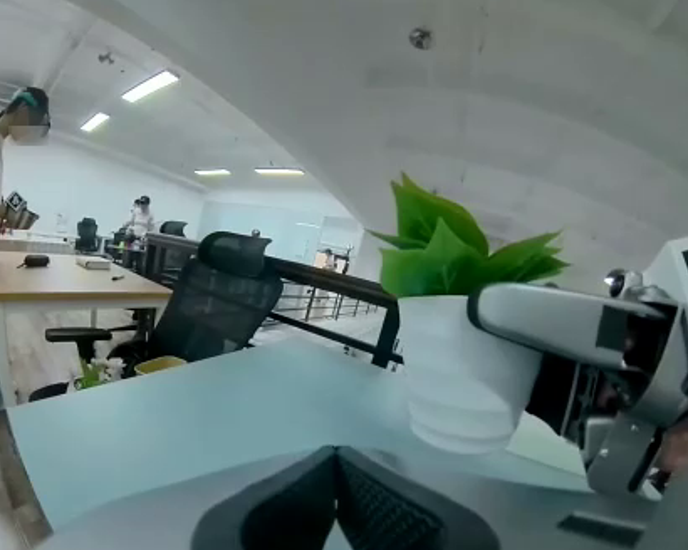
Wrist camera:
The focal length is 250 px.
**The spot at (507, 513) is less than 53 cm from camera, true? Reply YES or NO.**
YES

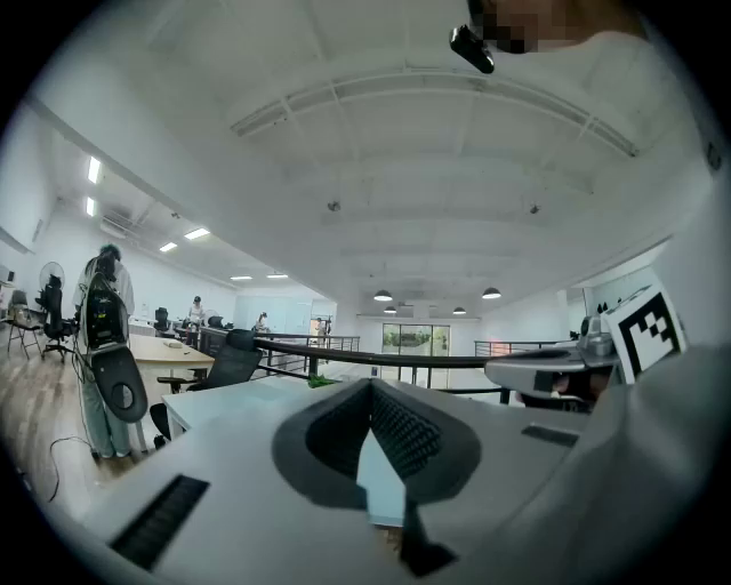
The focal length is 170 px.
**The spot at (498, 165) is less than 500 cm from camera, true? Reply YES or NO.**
YES

